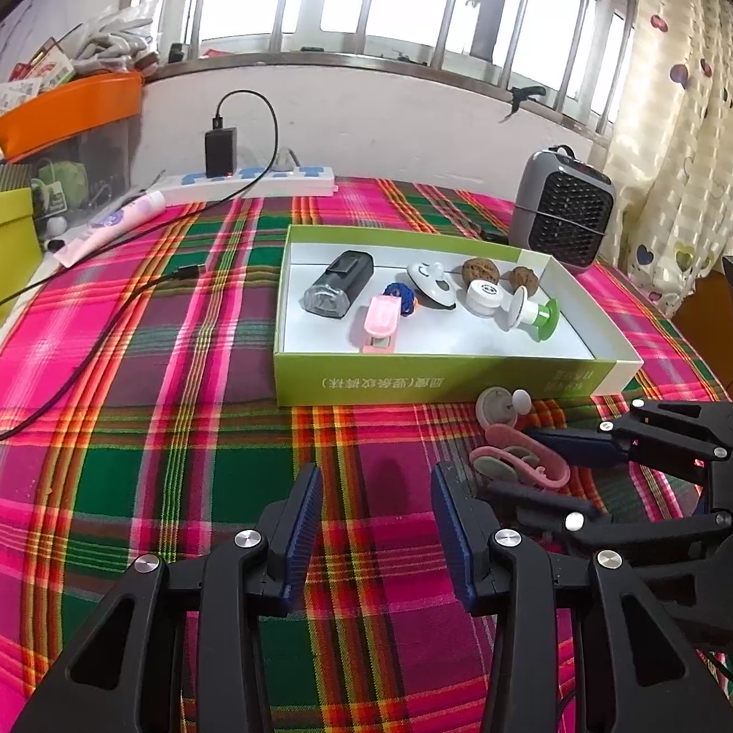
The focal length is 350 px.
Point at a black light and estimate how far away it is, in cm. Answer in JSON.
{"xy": [340, 282], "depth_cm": 21.0}
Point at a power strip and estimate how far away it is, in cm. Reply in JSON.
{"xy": [243, 177], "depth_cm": 35.6}
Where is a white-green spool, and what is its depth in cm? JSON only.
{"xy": [531, 310], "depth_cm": 22.6}
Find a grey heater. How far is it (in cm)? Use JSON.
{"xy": [563, 215], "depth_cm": 29.2}
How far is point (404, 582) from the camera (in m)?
0.120
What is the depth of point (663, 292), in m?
0.634
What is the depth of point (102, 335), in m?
0.181
